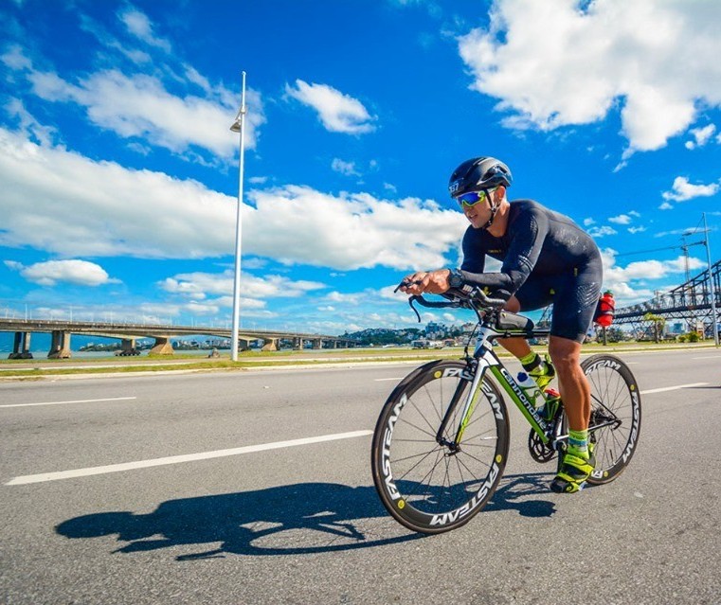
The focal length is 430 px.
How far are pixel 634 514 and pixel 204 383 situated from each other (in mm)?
8621

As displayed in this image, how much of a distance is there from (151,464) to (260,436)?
111 cm

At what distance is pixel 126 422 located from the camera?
199 inches

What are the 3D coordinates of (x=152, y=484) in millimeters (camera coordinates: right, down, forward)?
(-1405, 1226, 2885)

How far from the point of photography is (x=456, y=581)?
67.5 inches

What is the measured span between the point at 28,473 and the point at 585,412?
12.8ft

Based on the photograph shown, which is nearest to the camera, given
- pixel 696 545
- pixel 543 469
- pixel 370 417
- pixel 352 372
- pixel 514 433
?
pixel 696 545

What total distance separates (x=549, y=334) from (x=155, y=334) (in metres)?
78.9

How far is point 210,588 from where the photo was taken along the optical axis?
1.66 m

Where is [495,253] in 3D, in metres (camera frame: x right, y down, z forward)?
(0.92, -0.33, 2.90)

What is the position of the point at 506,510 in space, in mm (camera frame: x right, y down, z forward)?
(836, 1195, 2453)

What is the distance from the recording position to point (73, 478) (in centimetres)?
301

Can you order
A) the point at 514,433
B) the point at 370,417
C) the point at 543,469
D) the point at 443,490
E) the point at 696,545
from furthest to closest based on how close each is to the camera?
the point at 370,417 → the point at 514,433 → the point at 543,469 → the point at 443,490 → the point at 696,545

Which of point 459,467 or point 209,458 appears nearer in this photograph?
point 459,467

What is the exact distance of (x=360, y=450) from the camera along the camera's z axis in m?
3.74

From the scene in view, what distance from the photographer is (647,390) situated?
744cm

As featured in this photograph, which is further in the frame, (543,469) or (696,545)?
(543,469)

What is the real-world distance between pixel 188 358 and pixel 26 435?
1835 centimetres

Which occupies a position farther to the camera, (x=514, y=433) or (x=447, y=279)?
(x=514, y=433)

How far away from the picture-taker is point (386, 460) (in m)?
2.02

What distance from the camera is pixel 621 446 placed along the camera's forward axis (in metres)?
3.22

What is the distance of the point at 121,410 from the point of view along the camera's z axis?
232 inches

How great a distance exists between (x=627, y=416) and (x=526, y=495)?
3.93 feet
